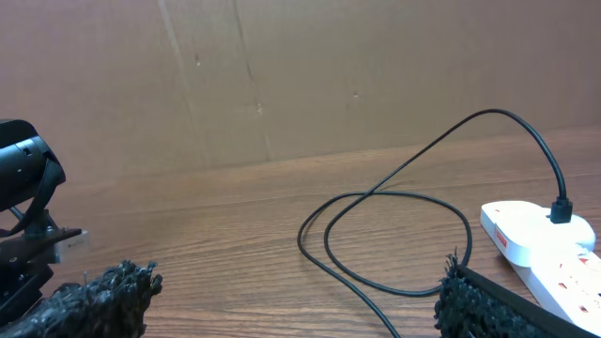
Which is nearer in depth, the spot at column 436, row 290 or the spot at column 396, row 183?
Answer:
The spot at column 436, row 290
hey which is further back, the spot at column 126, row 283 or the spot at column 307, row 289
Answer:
The spot at column 307, row 289
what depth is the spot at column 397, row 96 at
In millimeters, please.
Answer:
563 millimeters
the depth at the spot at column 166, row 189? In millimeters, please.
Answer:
617 millimeters
